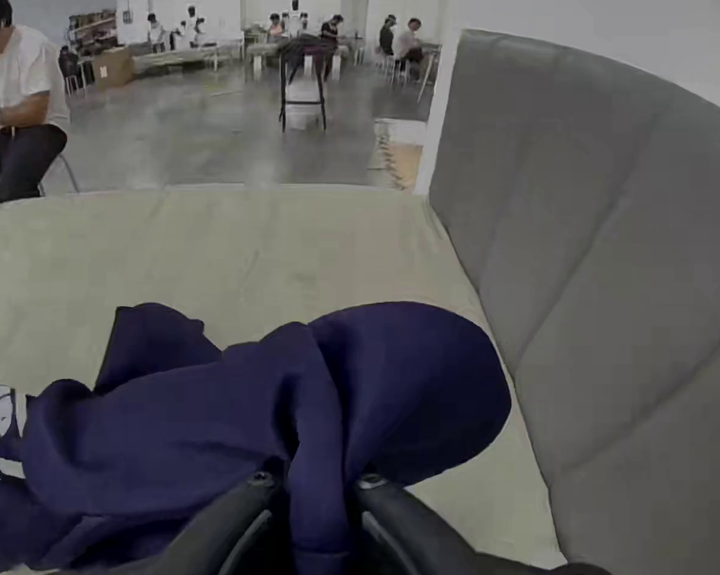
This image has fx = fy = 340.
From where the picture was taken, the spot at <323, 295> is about 48 cm away.
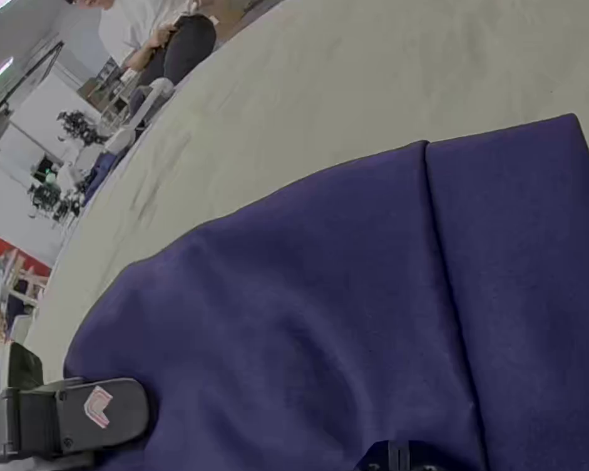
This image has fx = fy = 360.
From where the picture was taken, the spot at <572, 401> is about 6 cm away.
